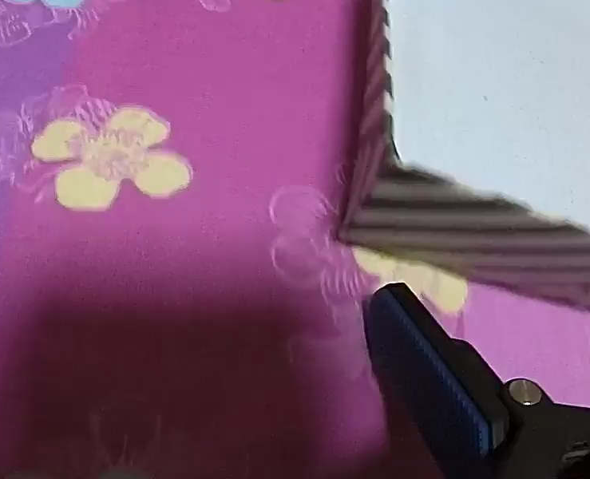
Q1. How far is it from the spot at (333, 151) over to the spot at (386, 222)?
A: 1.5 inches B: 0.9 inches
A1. A

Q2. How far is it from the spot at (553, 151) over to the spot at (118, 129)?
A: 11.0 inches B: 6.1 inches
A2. B

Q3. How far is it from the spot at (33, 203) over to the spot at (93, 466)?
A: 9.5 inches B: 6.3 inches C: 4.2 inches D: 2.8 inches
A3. D

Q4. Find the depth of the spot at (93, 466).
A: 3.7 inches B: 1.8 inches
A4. A

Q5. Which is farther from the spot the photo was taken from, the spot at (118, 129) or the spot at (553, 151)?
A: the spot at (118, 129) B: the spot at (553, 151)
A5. B

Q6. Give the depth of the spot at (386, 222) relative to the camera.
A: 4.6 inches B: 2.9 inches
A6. A

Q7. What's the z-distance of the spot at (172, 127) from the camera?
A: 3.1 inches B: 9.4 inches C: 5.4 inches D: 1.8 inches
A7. C

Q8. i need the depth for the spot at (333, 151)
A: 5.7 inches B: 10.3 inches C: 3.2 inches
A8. A

